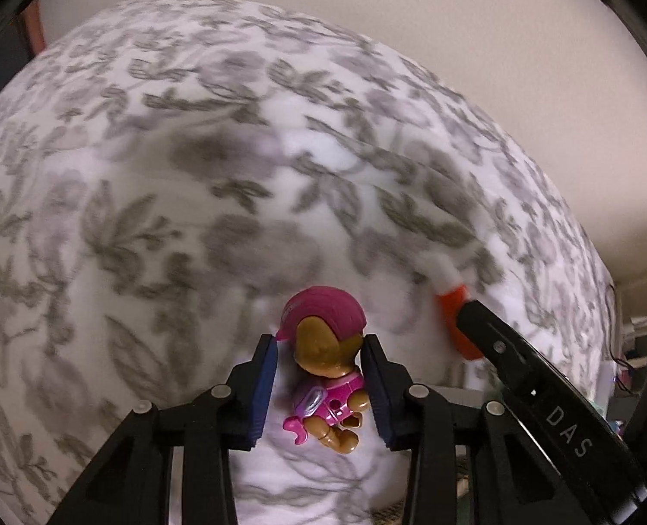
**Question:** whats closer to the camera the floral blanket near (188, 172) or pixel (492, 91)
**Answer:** The floral blanket near (188, 172)

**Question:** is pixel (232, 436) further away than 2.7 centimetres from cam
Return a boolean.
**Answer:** True

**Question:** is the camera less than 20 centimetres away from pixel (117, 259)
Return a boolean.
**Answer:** True

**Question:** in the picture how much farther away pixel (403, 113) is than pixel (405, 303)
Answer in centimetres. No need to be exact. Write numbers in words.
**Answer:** Six centimetres

